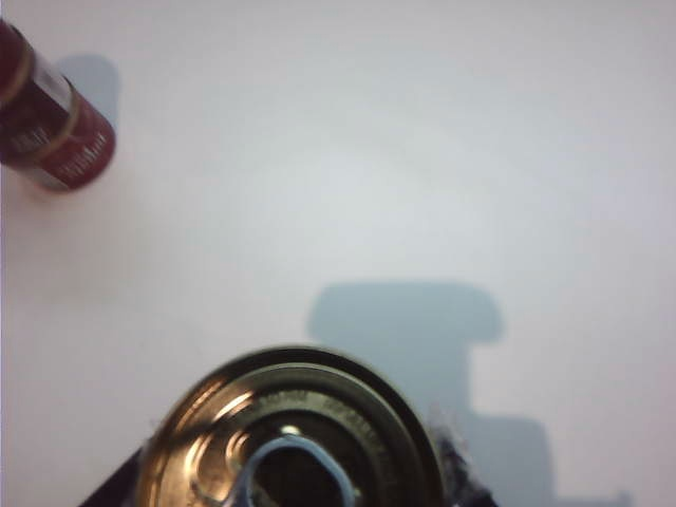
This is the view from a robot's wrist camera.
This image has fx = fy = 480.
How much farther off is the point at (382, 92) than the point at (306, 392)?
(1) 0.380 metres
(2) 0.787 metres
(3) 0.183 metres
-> (3)
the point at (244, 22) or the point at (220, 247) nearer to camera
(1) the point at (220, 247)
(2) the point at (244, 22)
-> (1)
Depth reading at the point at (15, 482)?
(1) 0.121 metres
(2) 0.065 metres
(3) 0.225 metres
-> (3)
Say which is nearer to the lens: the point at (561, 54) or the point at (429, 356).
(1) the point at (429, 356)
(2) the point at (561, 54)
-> (1)
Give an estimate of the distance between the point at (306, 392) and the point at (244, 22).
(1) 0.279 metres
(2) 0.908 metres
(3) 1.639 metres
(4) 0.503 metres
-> (1)
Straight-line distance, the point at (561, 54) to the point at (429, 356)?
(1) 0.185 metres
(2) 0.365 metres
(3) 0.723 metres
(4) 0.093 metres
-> (1)
